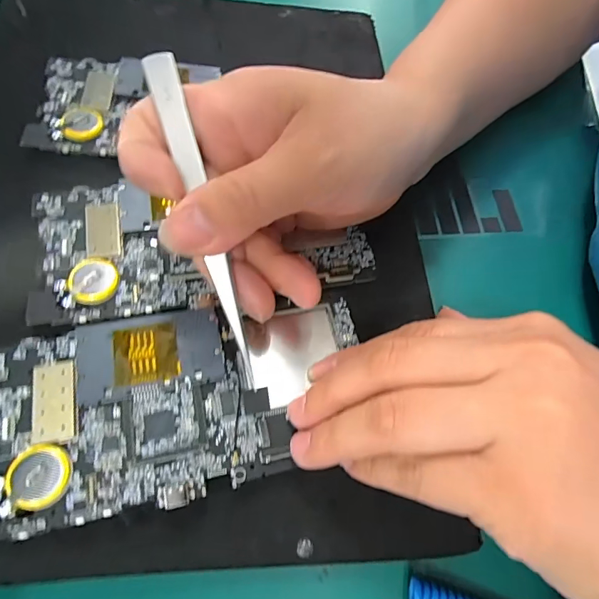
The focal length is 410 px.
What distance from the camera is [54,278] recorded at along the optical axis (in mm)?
181

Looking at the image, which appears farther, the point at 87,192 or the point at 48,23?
the point at 48,23

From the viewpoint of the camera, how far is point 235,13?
28.7cm

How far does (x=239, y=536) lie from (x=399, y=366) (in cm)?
9.2

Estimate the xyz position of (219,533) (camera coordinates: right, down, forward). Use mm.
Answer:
(-31, 90, 158)

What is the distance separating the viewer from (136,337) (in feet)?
0.575

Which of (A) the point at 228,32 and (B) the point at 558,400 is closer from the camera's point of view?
(B) the point at 558,400

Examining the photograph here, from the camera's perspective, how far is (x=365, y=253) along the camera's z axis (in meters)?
0.212

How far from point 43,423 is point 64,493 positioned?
0.027m

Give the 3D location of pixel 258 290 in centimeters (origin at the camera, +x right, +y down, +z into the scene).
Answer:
(-1.6, -0.3, 15.9)

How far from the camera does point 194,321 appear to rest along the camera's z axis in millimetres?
180

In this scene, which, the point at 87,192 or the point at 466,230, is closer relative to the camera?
the point at 87,192

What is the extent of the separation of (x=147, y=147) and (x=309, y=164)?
57 mm

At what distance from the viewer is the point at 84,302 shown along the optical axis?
17.8 centimetres

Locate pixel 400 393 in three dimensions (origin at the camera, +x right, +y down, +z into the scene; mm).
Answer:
(32, 30, 130)

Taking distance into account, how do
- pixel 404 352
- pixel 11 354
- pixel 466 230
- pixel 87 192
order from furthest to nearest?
pixel 466 230, pixel 87 192, pixel 11 354, pixel 404 352

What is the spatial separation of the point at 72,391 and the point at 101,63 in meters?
0.193

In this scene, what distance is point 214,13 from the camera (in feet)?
0.934

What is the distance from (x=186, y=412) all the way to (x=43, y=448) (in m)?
0.051

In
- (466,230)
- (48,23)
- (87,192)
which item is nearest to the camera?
(87,192)

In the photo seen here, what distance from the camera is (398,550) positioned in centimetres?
15.7

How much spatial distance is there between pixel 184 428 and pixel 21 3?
0.298 metres

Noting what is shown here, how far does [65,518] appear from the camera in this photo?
144mm
